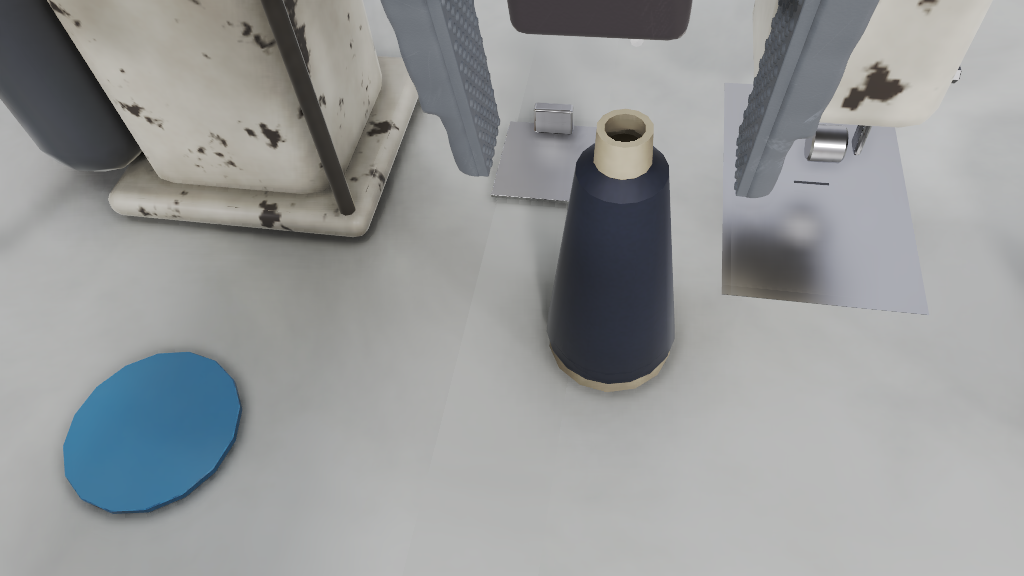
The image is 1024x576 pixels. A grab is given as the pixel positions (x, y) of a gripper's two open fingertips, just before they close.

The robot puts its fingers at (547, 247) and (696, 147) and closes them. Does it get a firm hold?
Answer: Yes

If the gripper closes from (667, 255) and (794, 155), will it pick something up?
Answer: No

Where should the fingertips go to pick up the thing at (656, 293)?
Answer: [[541, 210], [700, 199]]

